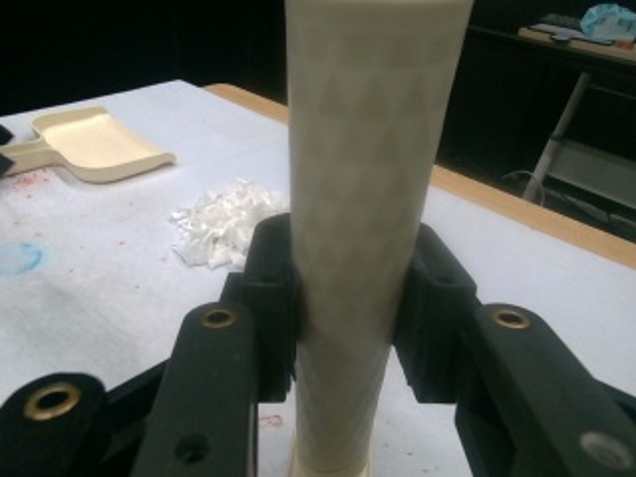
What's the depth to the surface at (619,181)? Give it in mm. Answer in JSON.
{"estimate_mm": 1527}

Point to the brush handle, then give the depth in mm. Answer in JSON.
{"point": [368, 199], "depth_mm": 70}

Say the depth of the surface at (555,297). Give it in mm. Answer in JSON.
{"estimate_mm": 372}

